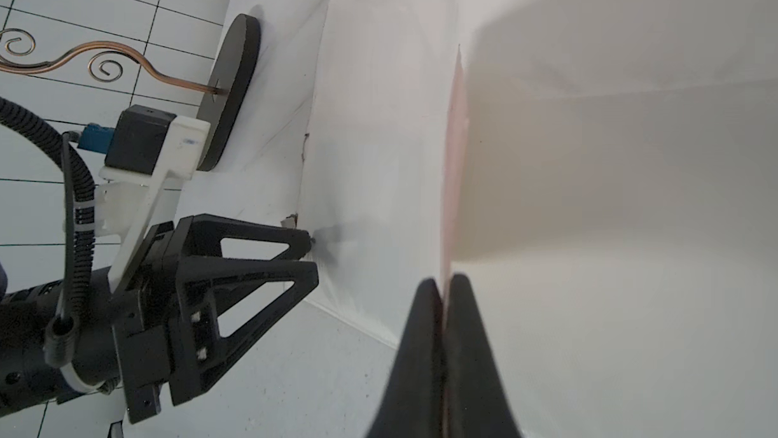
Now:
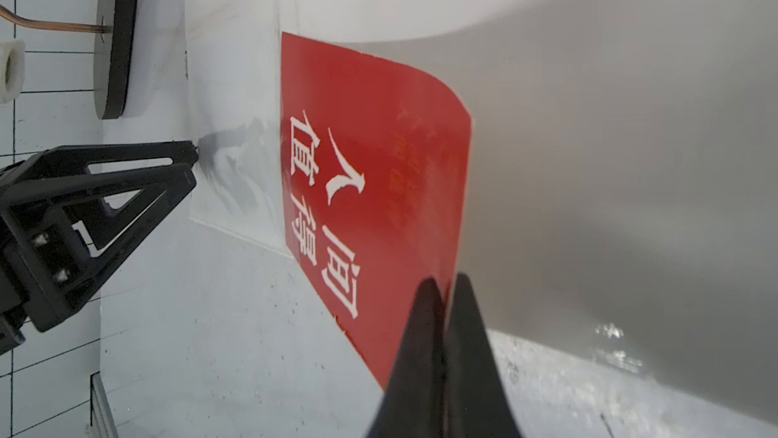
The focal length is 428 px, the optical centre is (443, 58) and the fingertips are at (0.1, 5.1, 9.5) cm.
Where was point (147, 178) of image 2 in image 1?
[284, 272]
